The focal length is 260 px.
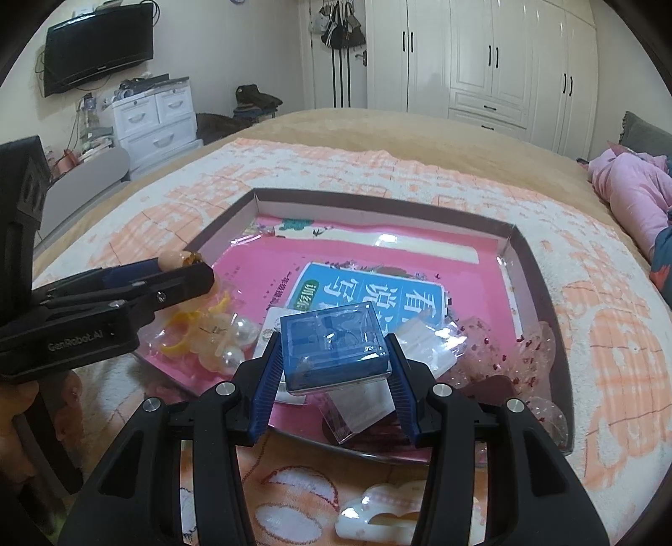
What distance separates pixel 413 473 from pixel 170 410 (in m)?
0.126

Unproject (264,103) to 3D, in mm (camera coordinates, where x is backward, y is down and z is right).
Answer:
(-1823, -1499, -603)

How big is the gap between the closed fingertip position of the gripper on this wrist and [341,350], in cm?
3.5

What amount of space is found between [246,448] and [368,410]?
75 mm

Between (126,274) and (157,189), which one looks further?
(157,189)

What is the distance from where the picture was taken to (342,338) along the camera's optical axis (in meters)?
0.099

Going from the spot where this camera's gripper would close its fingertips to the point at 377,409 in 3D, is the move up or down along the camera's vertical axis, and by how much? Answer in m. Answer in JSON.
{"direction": "down", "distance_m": 0.033}

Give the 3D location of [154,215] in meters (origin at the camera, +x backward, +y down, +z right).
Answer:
(-0.330, -0.096, -0.284)

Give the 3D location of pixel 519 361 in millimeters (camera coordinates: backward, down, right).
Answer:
(-122, 52, 114)

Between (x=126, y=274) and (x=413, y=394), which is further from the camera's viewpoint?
(x=126, y=274)

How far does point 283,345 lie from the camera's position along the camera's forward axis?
0.321ft

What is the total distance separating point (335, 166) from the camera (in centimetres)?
42.5

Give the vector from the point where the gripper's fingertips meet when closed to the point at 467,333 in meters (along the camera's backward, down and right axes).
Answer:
(-0.006, -0.003, 0.077)

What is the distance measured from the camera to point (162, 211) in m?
0.338

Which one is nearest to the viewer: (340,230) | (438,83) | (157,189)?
(340,230)

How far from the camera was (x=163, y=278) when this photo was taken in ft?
0.360

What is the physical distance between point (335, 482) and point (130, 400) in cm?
15.2

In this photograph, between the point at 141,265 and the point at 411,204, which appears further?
the point at 411,204

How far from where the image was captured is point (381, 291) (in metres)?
0.204

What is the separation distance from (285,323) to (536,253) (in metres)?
0.293

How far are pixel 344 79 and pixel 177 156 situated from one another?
2.271 meters

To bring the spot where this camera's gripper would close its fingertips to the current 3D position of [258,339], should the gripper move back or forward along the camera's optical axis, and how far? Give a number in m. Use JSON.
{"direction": "forward", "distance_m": 0.035}

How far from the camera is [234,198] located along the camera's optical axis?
347mm

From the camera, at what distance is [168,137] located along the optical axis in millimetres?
1104

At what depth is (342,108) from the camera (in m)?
1.302

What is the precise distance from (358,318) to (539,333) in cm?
12.8

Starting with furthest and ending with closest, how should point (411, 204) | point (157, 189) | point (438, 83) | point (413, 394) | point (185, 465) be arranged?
point (438, 83) → point (157, 189) → point (411, 204) → point (185, 465) → point (413, 394)
